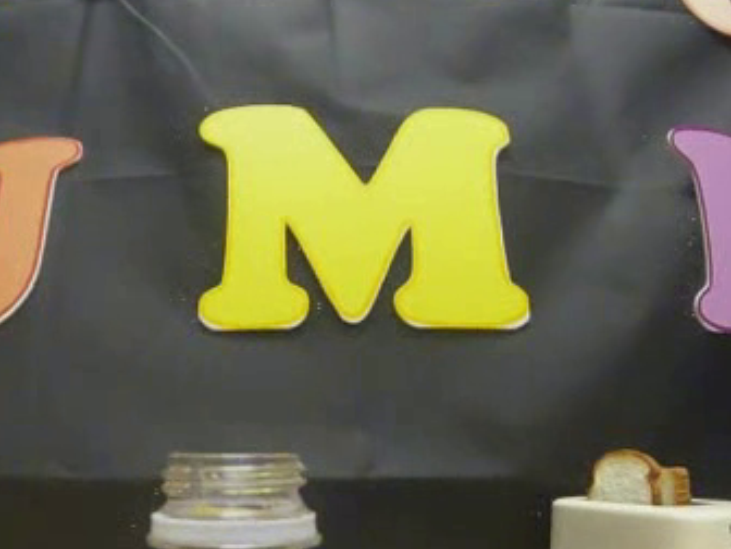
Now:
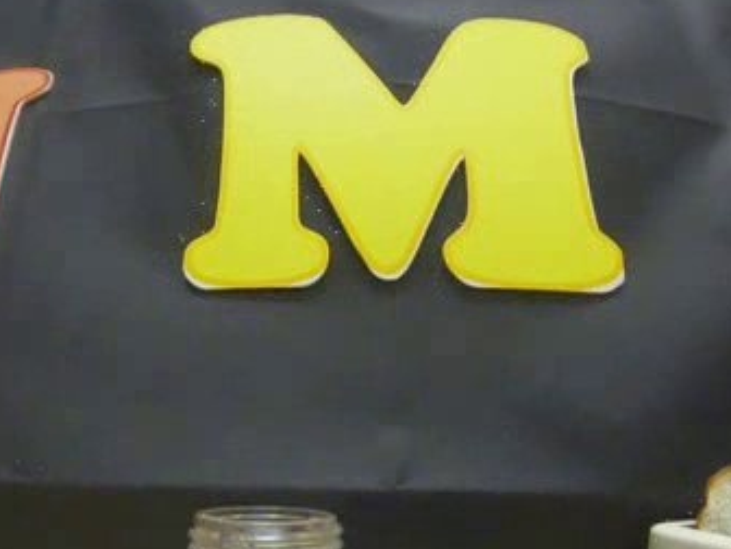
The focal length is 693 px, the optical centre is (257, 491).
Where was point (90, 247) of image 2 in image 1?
[123, 295]
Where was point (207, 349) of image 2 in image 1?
[217, 376]
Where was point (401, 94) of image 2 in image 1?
[363, 175]
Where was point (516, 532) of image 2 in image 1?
[452, 509]
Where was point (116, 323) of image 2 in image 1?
[145, 355]
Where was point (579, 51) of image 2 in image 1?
[502, 134]
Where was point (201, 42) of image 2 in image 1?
[207, 127]
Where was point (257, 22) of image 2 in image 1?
[251, 111]
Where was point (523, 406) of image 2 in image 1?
[453, 415]
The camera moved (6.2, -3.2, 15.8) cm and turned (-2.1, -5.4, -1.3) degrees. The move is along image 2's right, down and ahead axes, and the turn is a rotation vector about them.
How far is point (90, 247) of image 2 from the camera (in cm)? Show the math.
Same point in image 1: (123, 295)
Lens distortion: too large to triangulate
Depth ≈ 48.7 cm
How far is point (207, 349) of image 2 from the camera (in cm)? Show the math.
Same point in image 1: (217, 376)
Lens distortion: too large to triangulate
Depth ≈ 47.7 cm
